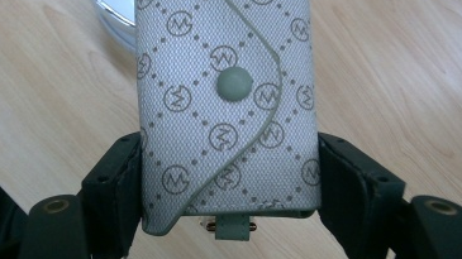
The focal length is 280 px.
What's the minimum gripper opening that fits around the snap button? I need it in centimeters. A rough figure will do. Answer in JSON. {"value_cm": 1}
